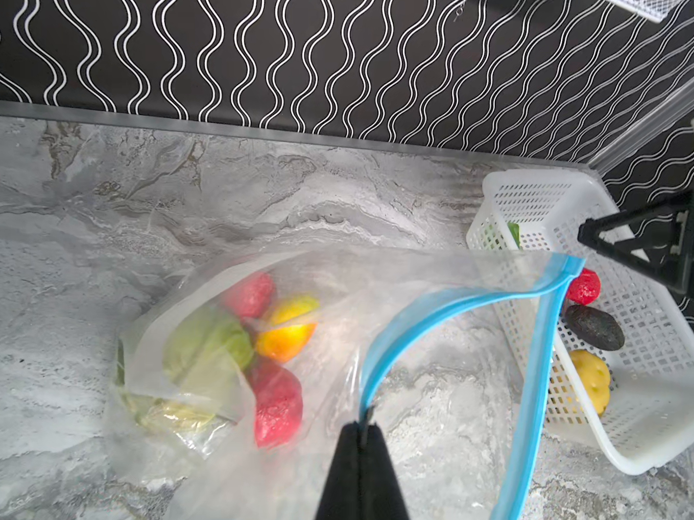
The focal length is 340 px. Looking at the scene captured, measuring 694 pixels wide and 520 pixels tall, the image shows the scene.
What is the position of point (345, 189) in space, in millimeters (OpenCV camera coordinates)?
(0, -98, 496)

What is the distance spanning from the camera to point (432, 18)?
1.420ft

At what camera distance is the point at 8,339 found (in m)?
0.306

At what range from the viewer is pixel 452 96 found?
54.9 cm

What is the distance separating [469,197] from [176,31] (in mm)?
466

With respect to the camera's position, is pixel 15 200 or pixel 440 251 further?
pixel 440 251

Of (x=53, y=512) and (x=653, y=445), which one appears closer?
(x=53, y=512)

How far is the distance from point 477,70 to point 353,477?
1.914 ft

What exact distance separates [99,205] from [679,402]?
2.408 ft

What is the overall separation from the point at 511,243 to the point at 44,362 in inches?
19.21

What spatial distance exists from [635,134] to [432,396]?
0.764 m

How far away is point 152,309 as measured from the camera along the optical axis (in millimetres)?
346

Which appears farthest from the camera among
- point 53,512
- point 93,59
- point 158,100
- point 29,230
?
point 158,100

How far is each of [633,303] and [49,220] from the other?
0.746m

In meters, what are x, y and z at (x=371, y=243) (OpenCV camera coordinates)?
(0.035, -0.022, 0.470)

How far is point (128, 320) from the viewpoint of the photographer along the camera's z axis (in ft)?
1.113

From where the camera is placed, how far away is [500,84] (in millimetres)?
548

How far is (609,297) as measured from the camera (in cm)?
52.4

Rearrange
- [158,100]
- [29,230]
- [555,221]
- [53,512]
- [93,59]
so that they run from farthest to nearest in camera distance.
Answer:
[555,221]
[158,100]
[93,59]
[29,230]
[53,512]

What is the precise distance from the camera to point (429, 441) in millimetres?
383

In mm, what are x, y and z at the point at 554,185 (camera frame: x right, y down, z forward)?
(328, -110, 518)

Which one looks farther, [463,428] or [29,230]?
[463,428]

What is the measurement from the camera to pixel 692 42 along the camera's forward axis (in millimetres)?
549
